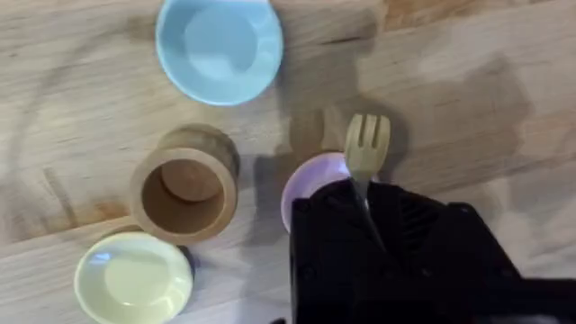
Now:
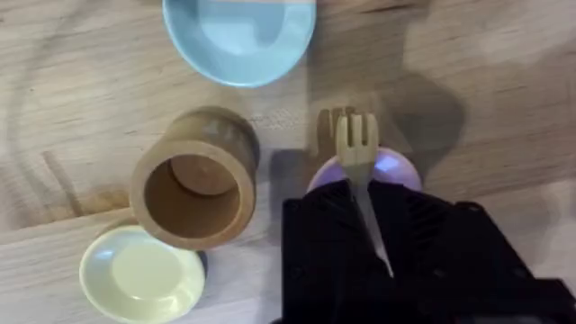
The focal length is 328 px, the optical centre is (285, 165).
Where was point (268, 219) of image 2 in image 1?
[249, 222]
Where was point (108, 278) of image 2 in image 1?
[102, 286]
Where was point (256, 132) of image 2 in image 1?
[235, 145]
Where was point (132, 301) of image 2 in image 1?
[124, 307]
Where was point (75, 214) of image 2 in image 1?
[71, 226]
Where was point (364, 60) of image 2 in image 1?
[324, 82]
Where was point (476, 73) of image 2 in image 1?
[417, 90]
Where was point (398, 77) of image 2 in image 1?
[354, 95]
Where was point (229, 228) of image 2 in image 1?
[216, 222]
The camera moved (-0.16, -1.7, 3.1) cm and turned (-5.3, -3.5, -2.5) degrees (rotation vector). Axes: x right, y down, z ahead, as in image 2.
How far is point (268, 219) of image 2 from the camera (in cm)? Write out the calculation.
Match in image 1: (249, 222)
Lens distortion: small
Corrected for the turn = (249, 222) rotated by (5.3, 3.5, 2.5) degrees = (268, 190)
Disparity in y = 190 - 219 = -29 px
Pixels from centre = 190 - 165 = 25 px
Depth = (focal length * move down - pixels from centre * move ahead) / disparity = (328 * (-1.7) - 25 * 3.1) / (-29) = (-557.6 - 77.5) / (-29) = -635.1 / (-29) = 21.9 cm
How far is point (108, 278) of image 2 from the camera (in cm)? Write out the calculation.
Match in image 1: (102, 286)
Lens distortion: small
Corrected for the turn = (102, 286) rotated by (5.3, 3.5, 2.5) degrees = (128, 242)
Disparity in y = 242 - 278 = -36 px
Pixels from centre = 242 - 165 = 77 px
Depth = (focal length * move down - pixels from centre * move ahead) / disparity = (328 * (-1.7) - 77 * 3.1) / (-36) = (-557.6 - 238.7) / (-36) = -796.3 / (-36) = 22.1 cm
